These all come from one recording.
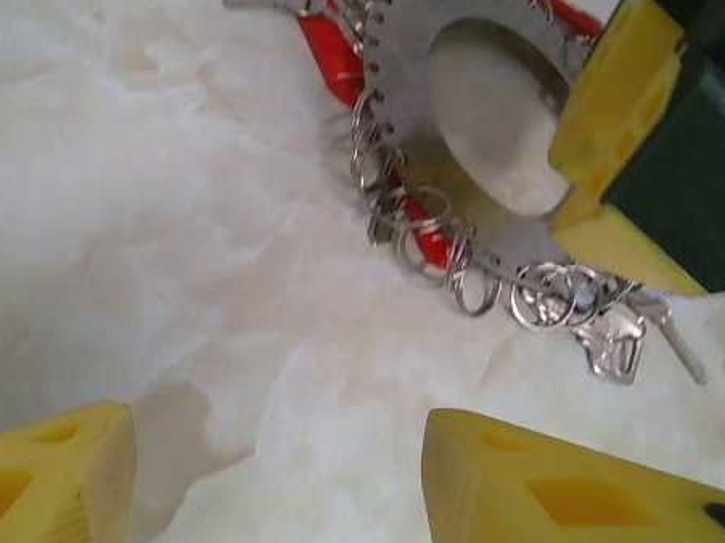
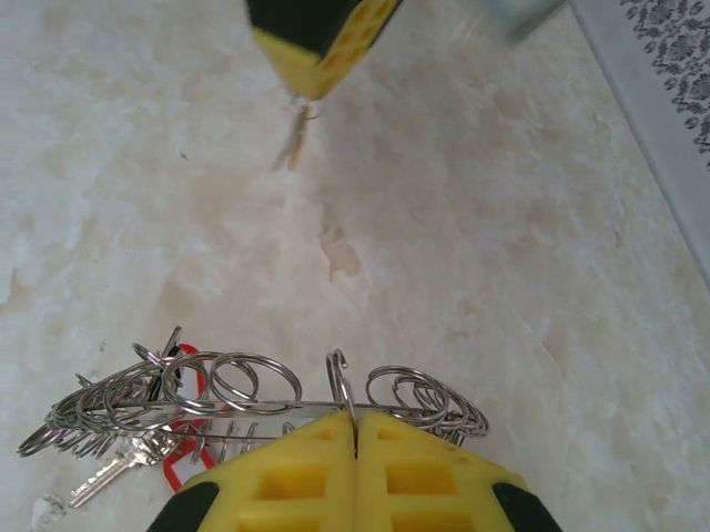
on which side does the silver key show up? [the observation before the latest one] right
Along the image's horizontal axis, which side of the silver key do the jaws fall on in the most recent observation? right
